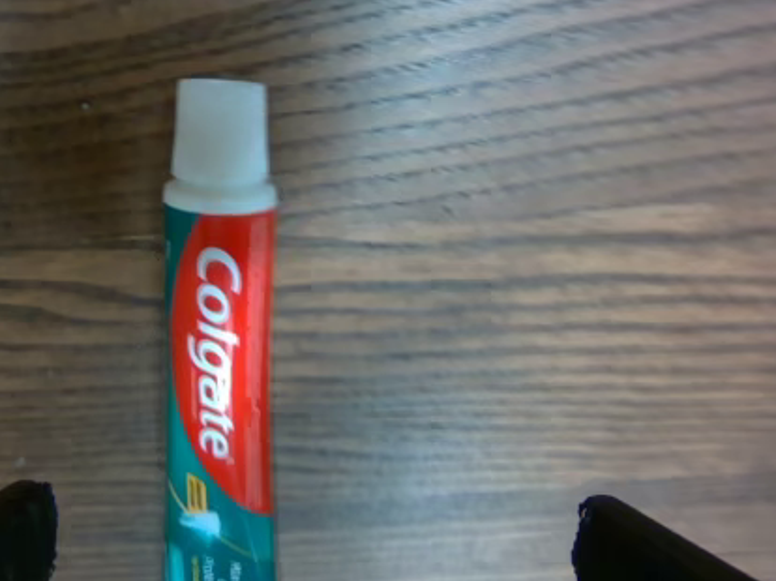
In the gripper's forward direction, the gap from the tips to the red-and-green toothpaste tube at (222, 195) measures 3.8 cm.
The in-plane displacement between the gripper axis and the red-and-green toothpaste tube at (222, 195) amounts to 1.6 cm left and 4.1 cm up.
